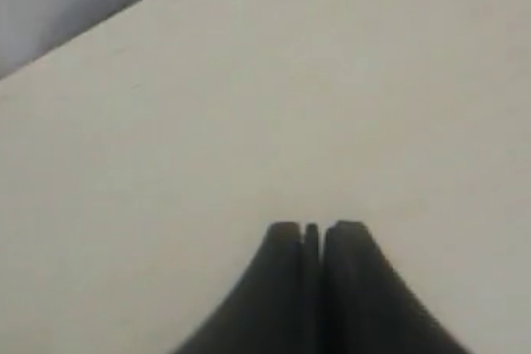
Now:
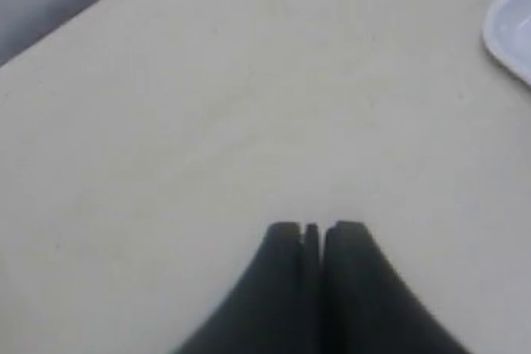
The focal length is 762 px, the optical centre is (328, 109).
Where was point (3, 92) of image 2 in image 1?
[66, 78]
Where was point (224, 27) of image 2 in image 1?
[368, 23]
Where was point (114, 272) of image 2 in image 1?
out of view
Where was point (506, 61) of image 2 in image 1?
out of view
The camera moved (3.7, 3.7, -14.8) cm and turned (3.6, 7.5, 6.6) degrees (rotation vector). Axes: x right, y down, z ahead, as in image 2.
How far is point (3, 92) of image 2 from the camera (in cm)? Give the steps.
Same point in image 1: (66, 78)
Lens distortion: small
Without the rotation = (66, 78) rotated by (-3.6, -7.5, -6.6) degrees = (-51, 163)
Disparity in y = 163 - 92 = 71 px
Pixels from centre = 163 - 109 = 54 px
Depth = (focal length * move down - pixels from centre * move ahead) / disparity = (762 * 3.7 - 54 * (-14.8)) / 71 = (2819.4 - (-799.2)) / 71 = 3618.6 / 71 = 51.0 cm
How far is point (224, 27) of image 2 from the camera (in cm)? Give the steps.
Same point in image 1: (368, 23)
Lens distortion: small
Without the rotation = (368, 23) rotated by (-3.6, -7.5, -6.6) degrees = (261, 73)
Disparity in y = 73 - 27 = 46 px
Pixels from centre = 73 - 109 = -36 px
Depth = (focal length * move down - pixels from centre * move ahead) / disparity = (762 * 3.7 - (-36) * (-14.8)) / 46 = (2819.4 - 532.8) / 46 = 2286.6 / 46 = 49.7 cm
